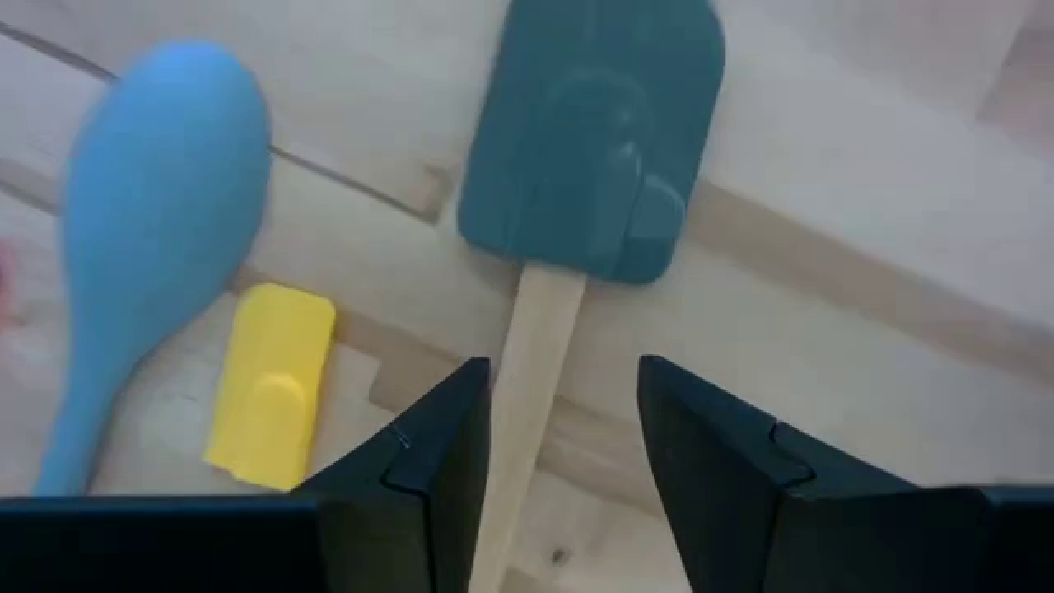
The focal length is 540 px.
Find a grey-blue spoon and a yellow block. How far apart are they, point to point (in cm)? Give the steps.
Grey-blue spoon: pixel (157, 198), depth ≈ 15.2 cm
Yellow block: pixel (272, 382), depth ≈ 15.6 cm
Offset across the image ≈ 6.2 cm
Depth offset = 15.6 − 15.2 = 0.4 cm
Straight-line distance = √(offset across the image² + depth offset²) = √(6.2² + 0.4²) = 6.2 cm
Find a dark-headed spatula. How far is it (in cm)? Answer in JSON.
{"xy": [593, 122], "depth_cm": 14.3}
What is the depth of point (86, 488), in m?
0.164
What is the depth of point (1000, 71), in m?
0.146
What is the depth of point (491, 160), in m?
0.148
